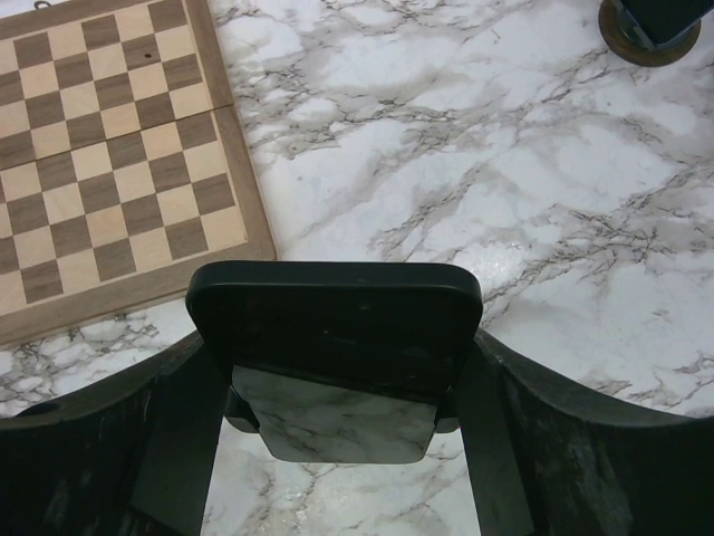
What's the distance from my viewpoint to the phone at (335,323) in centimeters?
Approximately 11.4 centimetres.
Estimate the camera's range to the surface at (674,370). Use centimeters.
Approximately 36.9 centimetres.
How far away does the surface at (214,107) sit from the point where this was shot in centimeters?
Approximately 37.6 centimetres.
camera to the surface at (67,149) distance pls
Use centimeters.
Approximately 37.1 centimetres.
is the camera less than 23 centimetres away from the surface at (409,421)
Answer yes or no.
Yes.
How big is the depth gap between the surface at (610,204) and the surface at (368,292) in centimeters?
Approximately 28.6 centimetres.
